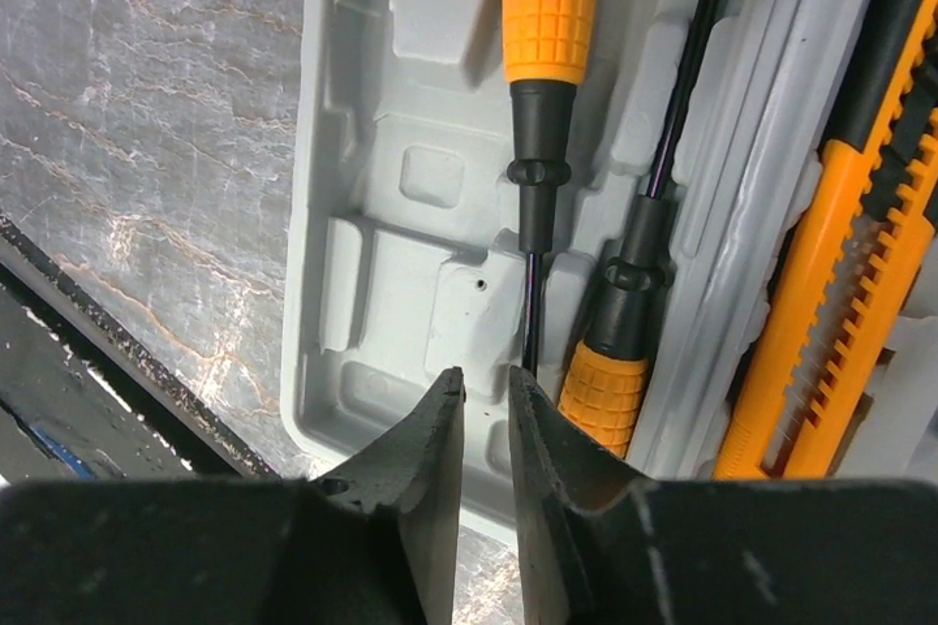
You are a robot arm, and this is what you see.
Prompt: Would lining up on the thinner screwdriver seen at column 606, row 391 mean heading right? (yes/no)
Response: Yes.

